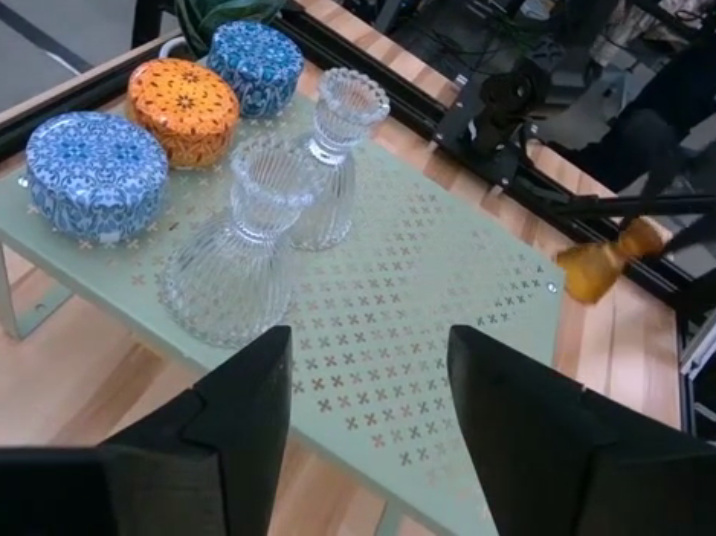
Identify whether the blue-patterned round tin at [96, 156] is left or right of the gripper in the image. Left.
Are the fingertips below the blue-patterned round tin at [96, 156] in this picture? Yes.
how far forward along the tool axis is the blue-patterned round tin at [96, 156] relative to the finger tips Around 0.137 m.
